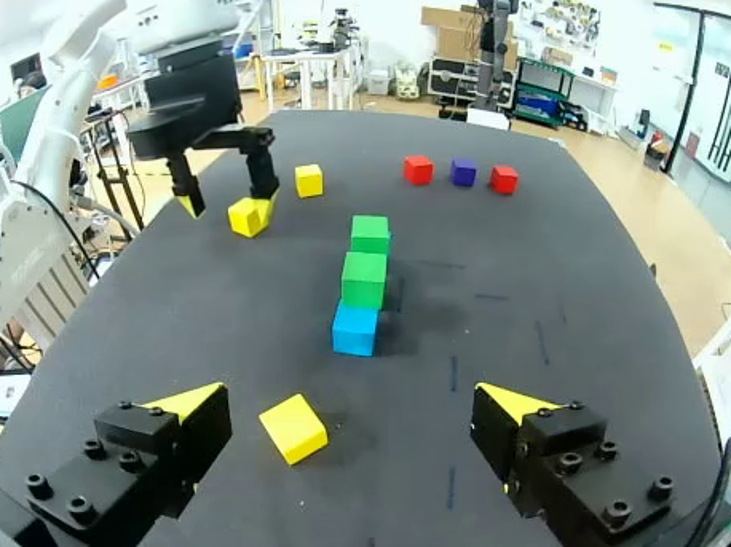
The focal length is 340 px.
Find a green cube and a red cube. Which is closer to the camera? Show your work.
Green cube: pixel (364, 270), depth ≈ 23.8 cm
Red cube: pixel (418, 169), depth ≈ 43.9 cm
Compare the depths: 23.8 < 43.9
Answer: green cube
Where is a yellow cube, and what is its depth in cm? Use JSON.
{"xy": [297, 432], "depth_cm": 17.8}
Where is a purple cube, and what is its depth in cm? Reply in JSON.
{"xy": [465, 171], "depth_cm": 44.3}
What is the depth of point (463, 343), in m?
0.264
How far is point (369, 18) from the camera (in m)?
3.278
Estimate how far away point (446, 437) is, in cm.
20.5
